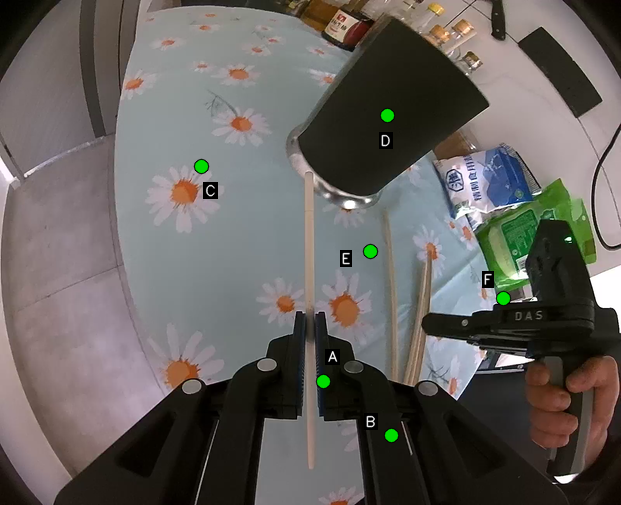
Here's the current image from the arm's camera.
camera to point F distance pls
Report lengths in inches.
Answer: 14.3 in
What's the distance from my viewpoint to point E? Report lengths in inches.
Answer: 9.0 in
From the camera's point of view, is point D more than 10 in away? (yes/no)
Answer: no
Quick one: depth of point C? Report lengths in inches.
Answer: 6.9 in
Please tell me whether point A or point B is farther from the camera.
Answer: point A
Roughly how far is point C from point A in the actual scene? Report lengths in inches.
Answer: 7.2 in
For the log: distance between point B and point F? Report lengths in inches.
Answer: 18.9 in
